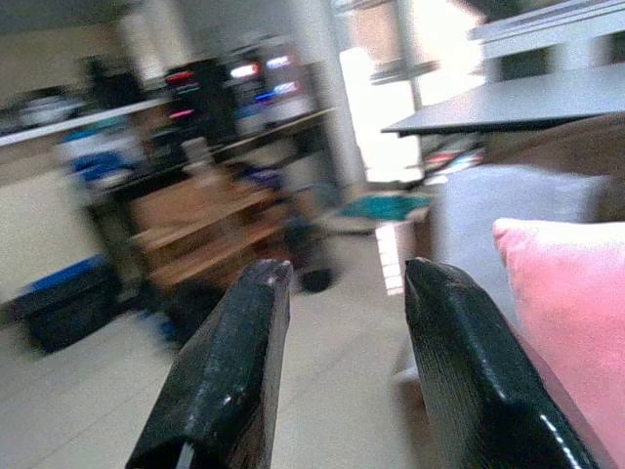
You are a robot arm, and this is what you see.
Which is closer: point column 485, row 328, point column 579, row 21?
Options: point column 485, row 328 | point column 579, row 21
point column 485, row 328
I'd like to know which is nearer the camera: point column 406, row 389 or point column 499, row 337.
Options: point column 406, row 389 | point column 499, row 337
point column 499, row 337
From the camera's point of view, how much farther is point column 534, row 153 than point column 487, row 298?
Options: 44.0 centimetres | 76.6 centimetres | 133.2 centimetres | 25.3 centimetres
76.6 centimetres
In this photo, does point column 514, row 338 lie less than 5 centimetres from the point the shot was taken from?
Options: No | Yes
No
